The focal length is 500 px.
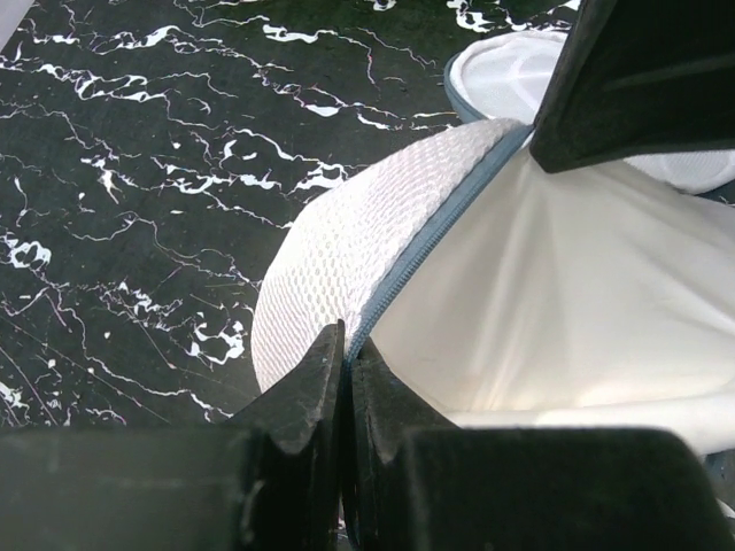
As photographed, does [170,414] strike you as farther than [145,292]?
No

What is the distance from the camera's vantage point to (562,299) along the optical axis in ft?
0.621

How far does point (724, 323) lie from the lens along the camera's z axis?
173 mm

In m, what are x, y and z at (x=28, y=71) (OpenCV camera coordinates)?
(-0.321, -0.193, 0.457)

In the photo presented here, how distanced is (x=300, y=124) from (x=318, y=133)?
0.018m

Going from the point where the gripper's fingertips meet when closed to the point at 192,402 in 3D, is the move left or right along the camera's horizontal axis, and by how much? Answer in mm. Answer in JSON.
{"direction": "left", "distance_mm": 108}

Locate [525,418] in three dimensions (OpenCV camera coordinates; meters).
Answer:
(0.062, 0.056, 0.196)

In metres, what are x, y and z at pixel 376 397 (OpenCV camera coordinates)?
(0.002, 0.022, 0.090)

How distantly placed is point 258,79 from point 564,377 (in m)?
0.317

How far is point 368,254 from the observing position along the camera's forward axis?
0.450 feet

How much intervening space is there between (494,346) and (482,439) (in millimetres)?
175

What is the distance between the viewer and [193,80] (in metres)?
0.404

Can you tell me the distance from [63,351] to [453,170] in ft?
1.100

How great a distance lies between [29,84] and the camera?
0.450 metres

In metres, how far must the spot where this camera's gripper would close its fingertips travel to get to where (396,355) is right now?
0.049

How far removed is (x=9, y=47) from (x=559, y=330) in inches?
22.24

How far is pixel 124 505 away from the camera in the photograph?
30 millimetres

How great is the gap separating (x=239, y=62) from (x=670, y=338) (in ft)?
1.187

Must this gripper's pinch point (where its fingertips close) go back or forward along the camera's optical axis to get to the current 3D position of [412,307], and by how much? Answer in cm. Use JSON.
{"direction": "forward", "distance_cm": 4.1}

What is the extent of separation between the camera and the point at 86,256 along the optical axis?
37.4 cm

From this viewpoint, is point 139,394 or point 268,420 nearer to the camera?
point 268,420

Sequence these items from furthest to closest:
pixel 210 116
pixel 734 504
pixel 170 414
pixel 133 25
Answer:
1. pixel 133 25
2. pixel 210 116
3. pixel 170 414
4. pixel 734 504

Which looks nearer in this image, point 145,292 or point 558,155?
point 558,155

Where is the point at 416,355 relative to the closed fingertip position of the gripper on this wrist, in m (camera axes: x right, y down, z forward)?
(0.025, 0.011, 0.048)

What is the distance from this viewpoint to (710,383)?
0.554 ft

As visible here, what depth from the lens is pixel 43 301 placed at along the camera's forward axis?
370 millimetres

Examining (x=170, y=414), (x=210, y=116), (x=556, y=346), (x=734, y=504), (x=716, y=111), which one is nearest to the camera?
(x=716, y=111)
